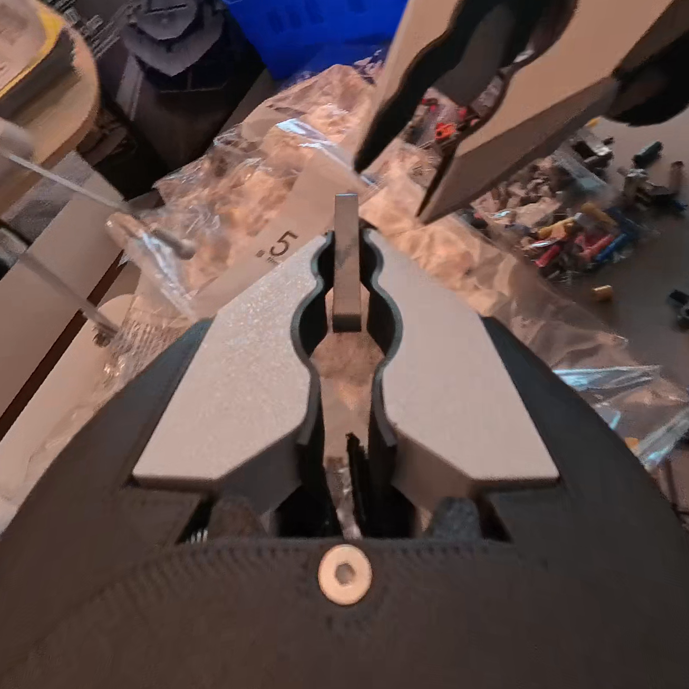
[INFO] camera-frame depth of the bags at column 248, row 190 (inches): 12.2
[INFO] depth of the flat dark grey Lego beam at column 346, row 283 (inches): 4.7
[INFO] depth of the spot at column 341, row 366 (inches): 9.3
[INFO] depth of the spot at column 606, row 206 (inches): 9.2
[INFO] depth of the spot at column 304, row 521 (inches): 8.2
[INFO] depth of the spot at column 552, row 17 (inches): 5.4
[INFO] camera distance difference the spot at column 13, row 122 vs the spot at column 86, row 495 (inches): 4.3
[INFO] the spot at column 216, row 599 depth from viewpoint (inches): 2.1
